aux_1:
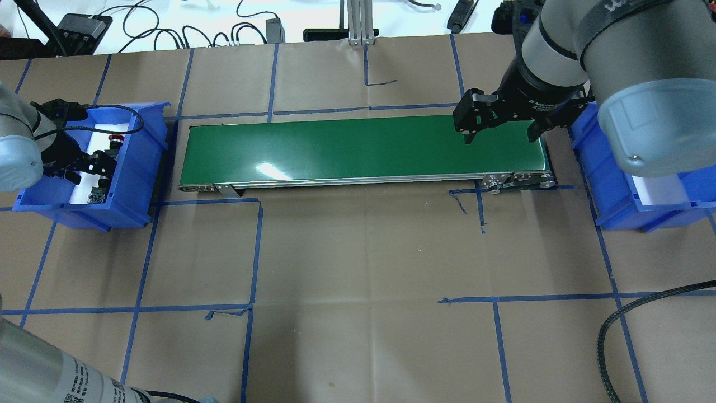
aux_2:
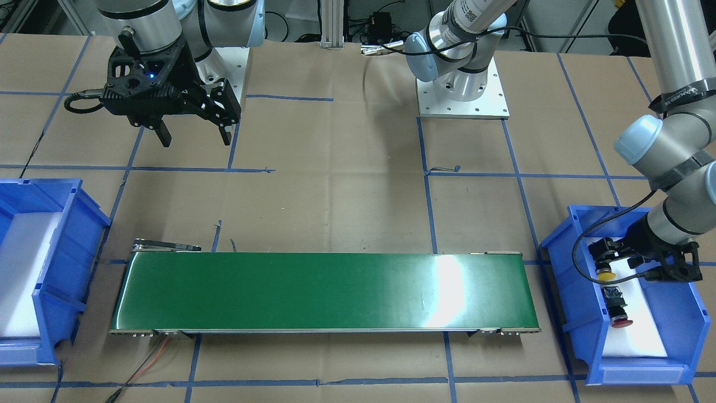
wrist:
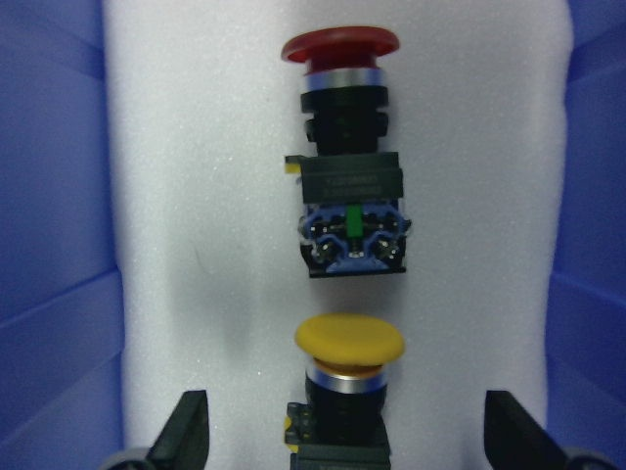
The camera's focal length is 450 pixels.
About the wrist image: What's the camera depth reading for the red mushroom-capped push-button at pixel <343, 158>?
Roughly 14.6 centimetres.

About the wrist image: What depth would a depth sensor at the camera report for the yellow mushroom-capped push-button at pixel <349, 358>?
Roughly 15.1 centimetres.

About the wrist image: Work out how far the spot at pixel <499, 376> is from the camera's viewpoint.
Roughly 19.6 centimetres.

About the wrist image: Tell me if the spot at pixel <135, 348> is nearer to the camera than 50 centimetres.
Yep.

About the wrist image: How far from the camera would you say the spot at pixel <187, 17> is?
Roughly 17.8 centimetres.

